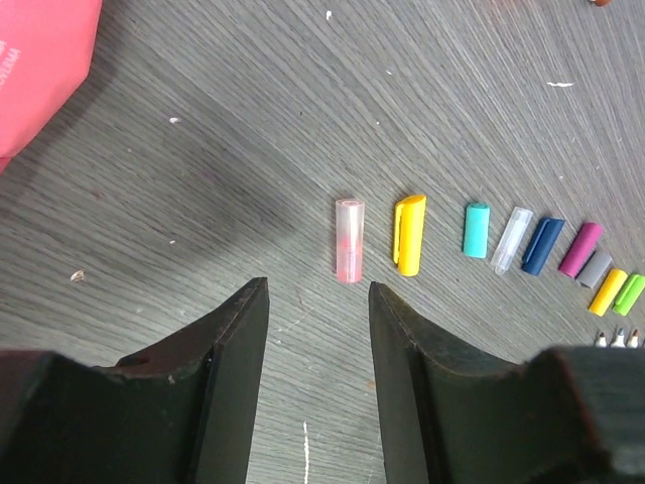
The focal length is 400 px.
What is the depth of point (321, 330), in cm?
20.3
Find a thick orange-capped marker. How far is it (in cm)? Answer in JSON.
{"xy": [617, 277], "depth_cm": 33.2}
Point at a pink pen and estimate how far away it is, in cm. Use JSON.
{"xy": [350, 209], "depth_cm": 18.0}
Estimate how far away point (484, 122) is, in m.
0.212
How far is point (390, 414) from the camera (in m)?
0.099
